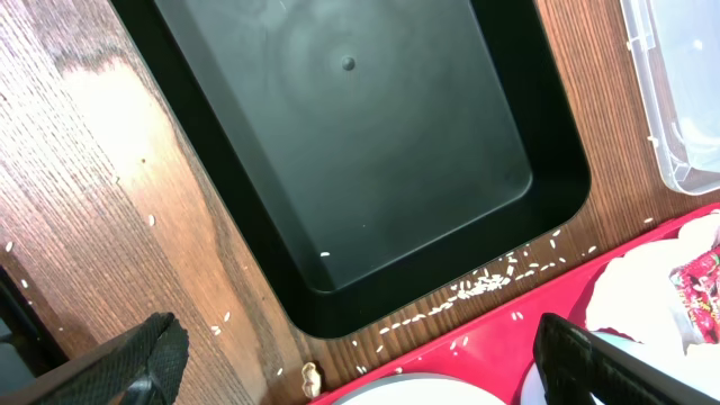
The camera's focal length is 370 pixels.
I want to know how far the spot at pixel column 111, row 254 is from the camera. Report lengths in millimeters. I'd say 217mm.
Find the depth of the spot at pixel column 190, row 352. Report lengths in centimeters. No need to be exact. About 23cm from the camera.
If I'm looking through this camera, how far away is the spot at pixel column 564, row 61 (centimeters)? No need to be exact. 24cm.
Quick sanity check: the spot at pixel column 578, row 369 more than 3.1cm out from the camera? Yes.
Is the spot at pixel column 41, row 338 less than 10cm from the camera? No.
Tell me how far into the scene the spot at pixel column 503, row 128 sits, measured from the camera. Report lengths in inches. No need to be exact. The spot at pixel column 503, row 128 sits about 9in away.
